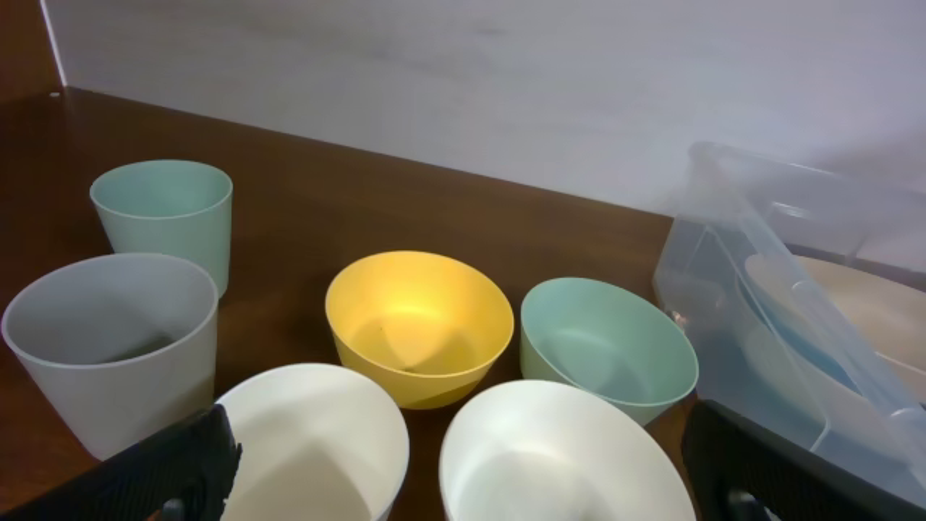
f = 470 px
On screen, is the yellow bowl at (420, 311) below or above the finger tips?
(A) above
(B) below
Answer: A
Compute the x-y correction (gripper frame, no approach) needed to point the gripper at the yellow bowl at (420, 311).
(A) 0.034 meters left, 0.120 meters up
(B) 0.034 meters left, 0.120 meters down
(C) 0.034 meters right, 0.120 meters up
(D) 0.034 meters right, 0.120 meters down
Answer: B
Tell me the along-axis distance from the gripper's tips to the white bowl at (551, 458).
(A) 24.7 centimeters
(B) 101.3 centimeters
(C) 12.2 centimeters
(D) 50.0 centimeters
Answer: C
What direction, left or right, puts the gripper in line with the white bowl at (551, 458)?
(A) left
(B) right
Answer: B
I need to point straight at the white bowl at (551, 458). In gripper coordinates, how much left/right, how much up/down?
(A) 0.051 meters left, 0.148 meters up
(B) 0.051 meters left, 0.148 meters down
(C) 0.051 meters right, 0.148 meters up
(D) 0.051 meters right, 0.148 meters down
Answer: D
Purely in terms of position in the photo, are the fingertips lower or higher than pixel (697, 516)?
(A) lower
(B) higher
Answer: B
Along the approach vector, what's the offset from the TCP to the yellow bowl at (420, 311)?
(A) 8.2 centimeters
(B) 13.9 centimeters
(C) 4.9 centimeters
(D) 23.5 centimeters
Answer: D
